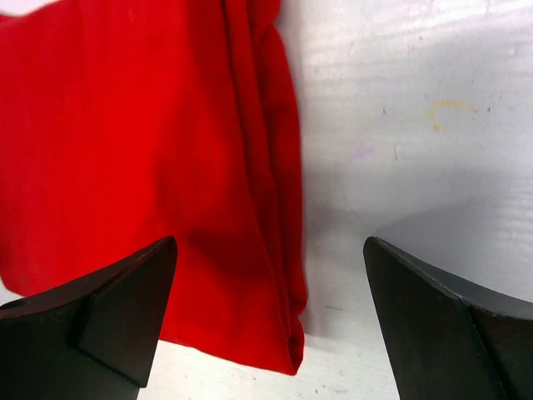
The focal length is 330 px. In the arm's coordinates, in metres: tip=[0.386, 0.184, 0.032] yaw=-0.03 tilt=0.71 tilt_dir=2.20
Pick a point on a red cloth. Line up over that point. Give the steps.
Red cloth: at (148, 112)
Spot straight below the gripper: (275, 240)
Gap right in the image ~ -0.066 m
Gap up in the image ~ 0.056 m
Image right, in the arm's axes = (cos(yaw), sin(yaw)) = (cos(-0.03), sin(-0.03)) = (1.000, -0.030)
Image up, in the arm's axes = (-sin(yaw), cos(yaw)) = (0.030, 1.000)
Move = gap right * image right + gap up * image up = -0.066 * (1.000, -0.030) + 0.056 * (0.030, 1.000) = (-0.064, 0.058) m
New position = tip + move = (0.386, 0.184) + (-0.064, 0.058) = (0.322, 0.242) m
Distance to move = sqrt((-0.064)**2 + 0.058**2) = 0.086 m
Lined up already (within 0.02 m)? 0.086 >= 0.02, so no
